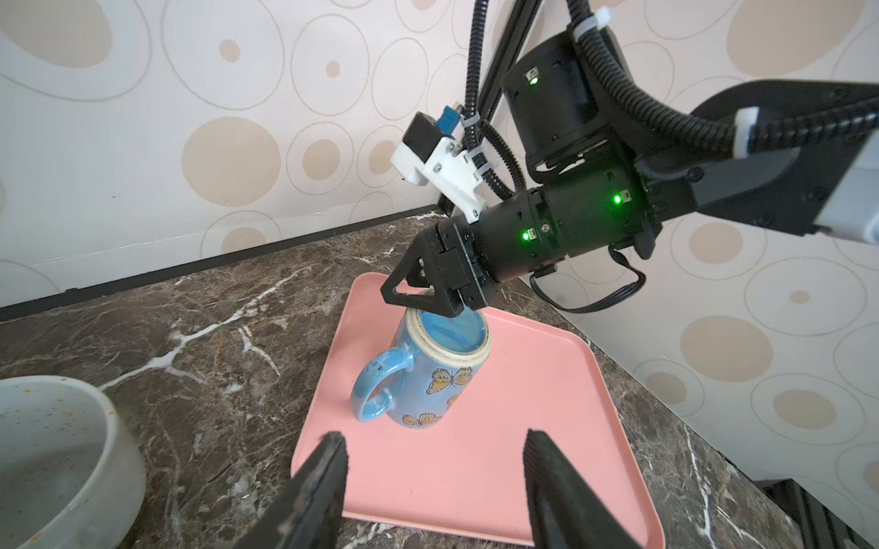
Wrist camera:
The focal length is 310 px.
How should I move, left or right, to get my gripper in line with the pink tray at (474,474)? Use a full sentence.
To reach the pink tray at (474,474), the hand has to go right.
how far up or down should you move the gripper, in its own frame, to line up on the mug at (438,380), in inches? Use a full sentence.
The up/down offset of the mug at (438,380) from the tool axis, in the gripper frame, is 4 in down.
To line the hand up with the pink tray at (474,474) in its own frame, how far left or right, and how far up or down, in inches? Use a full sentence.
To center the pink tray at (474,474) on the tool axis, the gripper moves 2 in right and 8 in down.
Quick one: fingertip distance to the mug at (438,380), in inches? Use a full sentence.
From the end effector fingertips to the mug at (438,380) it is 7 in.
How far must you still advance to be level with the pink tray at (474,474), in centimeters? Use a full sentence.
The along-axis distance from the fingertips to the pink tray at (474,474) works out to 13 cm.
